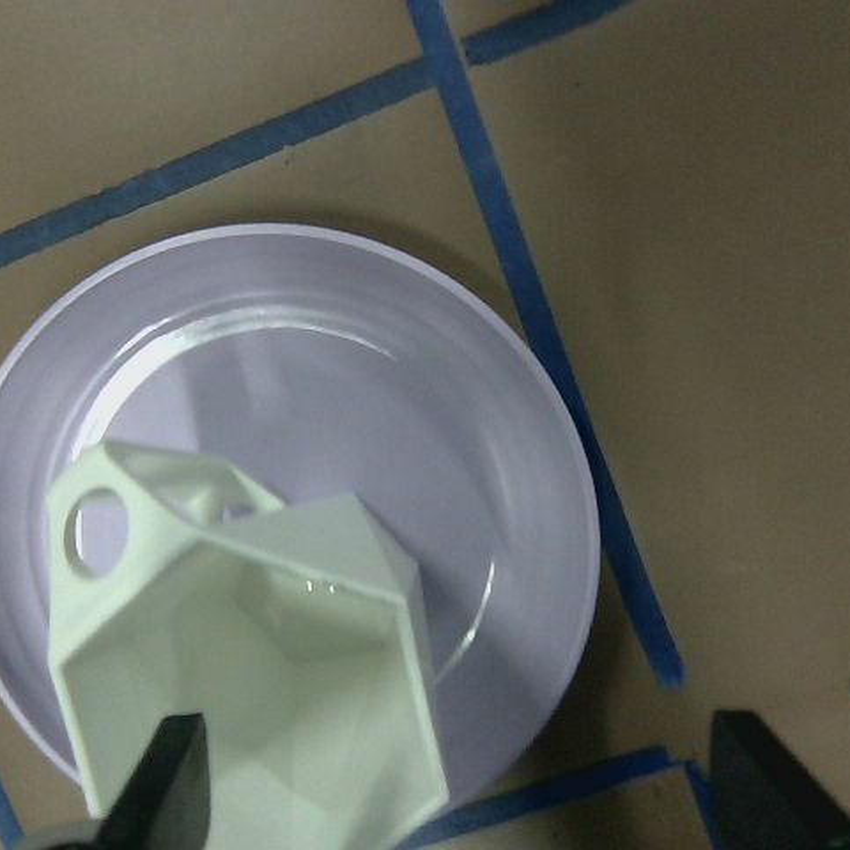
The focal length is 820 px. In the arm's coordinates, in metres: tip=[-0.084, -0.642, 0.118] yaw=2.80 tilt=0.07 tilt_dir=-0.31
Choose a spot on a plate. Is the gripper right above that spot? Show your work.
Plate: pixel (310, 355)
Where the gripper would land: (459, 567)
Error right in the image ≈ -0.047 m
Error up in the image ≈ 0.070 m
Image right, in the arm's axes = (cos(yaw), sin(yaw)) = (cos(2.80), sin(2.80)) = (-0.942, 0.335)
Image up, in the arm's axes = (-sin(yaw), cos(yaw)) = (-0.335, -0.942)
Move = error right * image right + error up * image up = -0.047 * (-0.942, 0.335) + 0.070 * (-0.335, -0.942) = (0.021, -0.082) m
New position = tip + move = (-0.084, -0.642) + (0.021, -0.082) = (-0.063, -0.724) m
Distance to move = sqrt(0.021^2 + (-0.082)^2) = 0.085 m
Lined up (within 0.02 m)? 0.085 >= 0.02, so no
